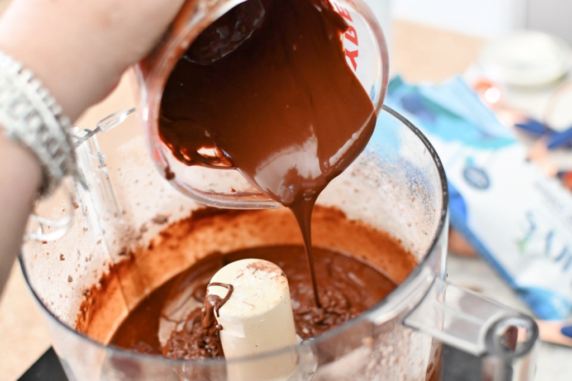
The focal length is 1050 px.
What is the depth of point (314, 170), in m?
0.488
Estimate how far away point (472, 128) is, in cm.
69.2
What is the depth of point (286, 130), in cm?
48.3
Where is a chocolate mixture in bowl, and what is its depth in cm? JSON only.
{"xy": [277, 246], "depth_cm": 59.7}
